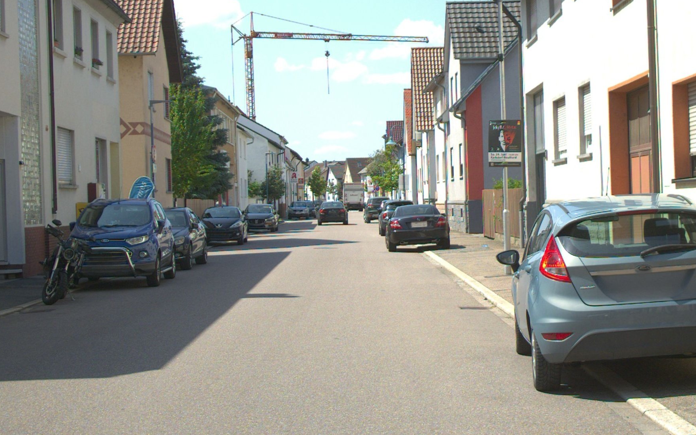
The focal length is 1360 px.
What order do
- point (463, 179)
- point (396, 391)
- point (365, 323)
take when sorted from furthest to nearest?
point (463, 179)
point (365, 323)
point (396, 391)

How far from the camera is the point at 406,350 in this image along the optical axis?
1362 cm

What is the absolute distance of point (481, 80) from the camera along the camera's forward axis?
53.4 metres

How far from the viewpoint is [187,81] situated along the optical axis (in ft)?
181

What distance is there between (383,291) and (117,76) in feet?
57.7

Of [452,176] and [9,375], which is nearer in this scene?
[9,375]

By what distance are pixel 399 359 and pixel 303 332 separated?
277 cm

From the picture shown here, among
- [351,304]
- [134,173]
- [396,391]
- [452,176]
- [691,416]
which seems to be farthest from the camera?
[452,176]

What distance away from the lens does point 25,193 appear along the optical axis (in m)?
27.9

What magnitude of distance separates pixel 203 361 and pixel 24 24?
16430 mm

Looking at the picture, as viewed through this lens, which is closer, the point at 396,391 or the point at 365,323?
the point at 396,391

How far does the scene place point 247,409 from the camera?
9.82m

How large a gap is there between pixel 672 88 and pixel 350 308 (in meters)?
5.40

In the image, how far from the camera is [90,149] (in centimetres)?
3379

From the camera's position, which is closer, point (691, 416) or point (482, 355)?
point (691, 416)

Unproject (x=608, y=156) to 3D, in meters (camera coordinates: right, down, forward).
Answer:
(4.72, -1.10, 24.63)

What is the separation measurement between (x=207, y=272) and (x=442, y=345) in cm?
1605

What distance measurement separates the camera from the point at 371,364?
1255 centimetres

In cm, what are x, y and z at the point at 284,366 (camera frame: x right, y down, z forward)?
(-57, 135, 1239)

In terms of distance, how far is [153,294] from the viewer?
23225mm

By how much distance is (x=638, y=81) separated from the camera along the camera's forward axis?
21.4m

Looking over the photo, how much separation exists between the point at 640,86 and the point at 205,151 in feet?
133

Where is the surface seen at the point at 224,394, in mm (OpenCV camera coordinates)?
(-955, 1366, 10569)
